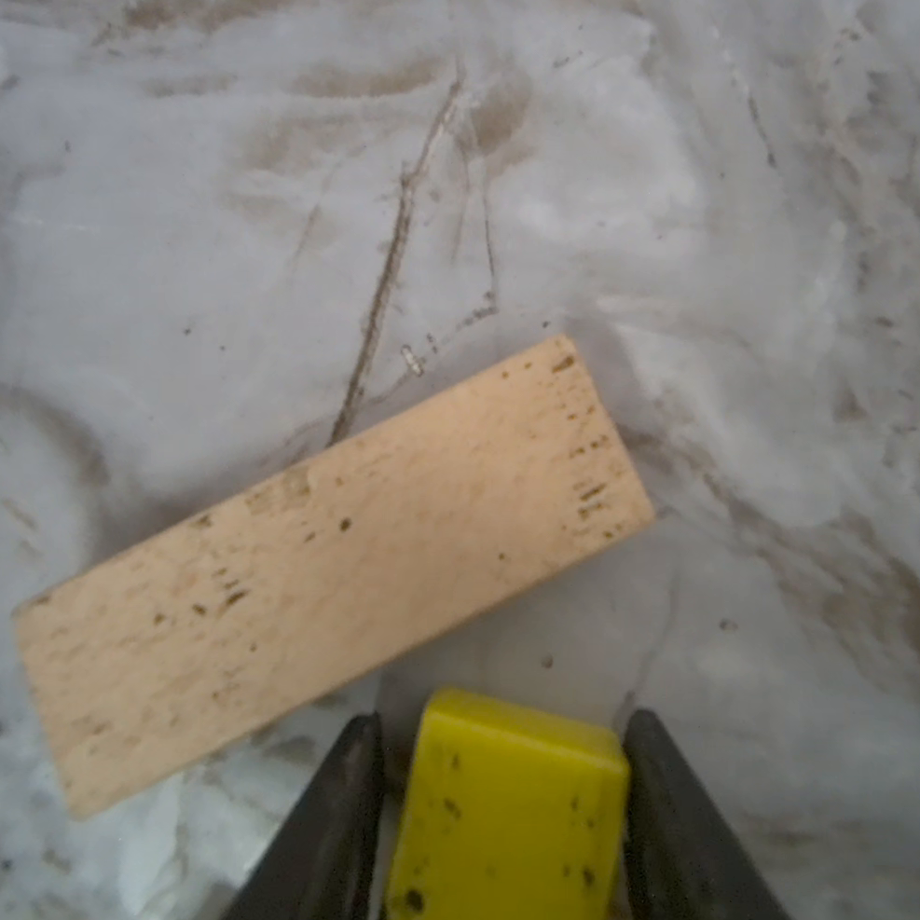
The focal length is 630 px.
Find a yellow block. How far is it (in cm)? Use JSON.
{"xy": [501, 876], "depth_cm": 8.0}
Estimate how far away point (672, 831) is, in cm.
7.1
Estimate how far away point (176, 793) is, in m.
0.10
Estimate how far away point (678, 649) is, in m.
0.10
